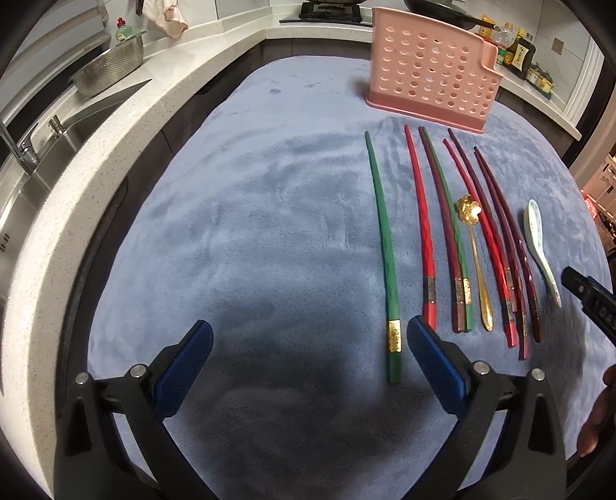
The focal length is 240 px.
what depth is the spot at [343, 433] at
~10.9 cm

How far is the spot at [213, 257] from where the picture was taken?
~16.3 cm

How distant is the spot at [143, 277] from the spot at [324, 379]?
~15.6 cm

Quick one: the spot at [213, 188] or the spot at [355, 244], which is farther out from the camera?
the spot at [213, 188]

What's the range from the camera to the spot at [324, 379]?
~12.5 cm

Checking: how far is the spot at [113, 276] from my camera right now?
~16.3 cm

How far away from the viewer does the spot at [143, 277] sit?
~15.7 cm

